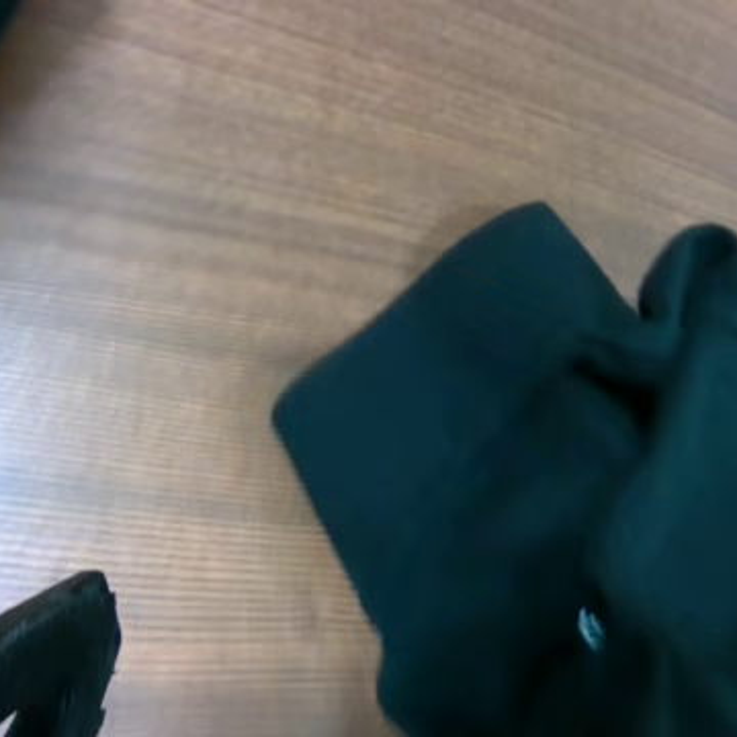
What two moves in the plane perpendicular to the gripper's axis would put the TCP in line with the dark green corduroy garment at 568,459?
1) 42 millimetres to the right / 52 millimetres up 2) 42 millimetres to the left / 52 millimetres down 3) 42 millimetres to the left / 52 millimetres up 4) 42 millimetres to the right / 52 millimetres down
4) 42 millimetres to the right / 52 millimetres down
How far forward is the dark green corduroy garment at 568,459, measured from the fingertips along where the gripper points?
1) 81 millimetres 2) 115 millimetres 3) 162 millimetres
2) 115 millimetres
